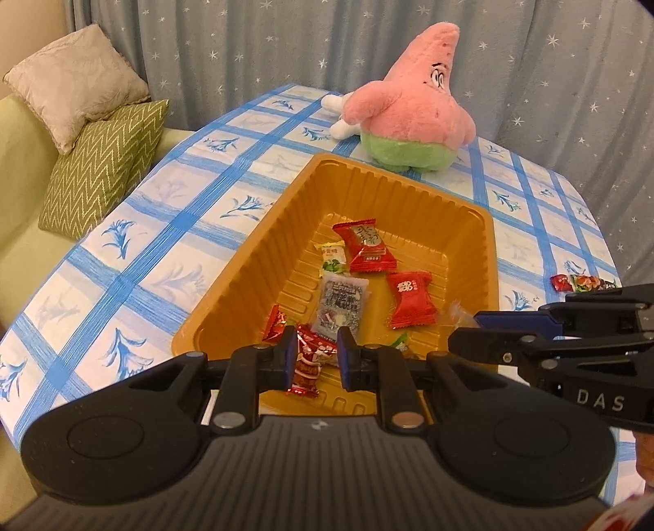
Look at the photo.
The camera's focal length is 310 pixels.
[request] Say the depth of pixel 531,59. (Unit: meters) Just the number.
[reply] 0.467
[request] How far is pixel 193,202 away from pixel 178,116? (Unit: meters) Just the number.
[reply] 0.816
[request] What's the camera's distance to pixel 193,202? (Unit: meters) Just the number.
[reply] 0.349
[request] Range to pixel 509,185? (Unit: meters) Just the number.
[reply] 0.476
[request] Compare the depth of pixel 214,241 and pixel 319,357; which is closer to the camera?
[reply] pixel 319,357
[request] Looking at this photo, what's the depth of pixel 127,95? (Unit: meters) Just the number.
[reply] 0.779
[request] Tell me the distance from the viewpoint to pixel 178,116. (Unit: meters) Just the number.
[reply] 0.934
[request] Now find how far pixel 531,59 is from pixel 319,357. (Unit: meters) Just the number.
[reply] 0.782
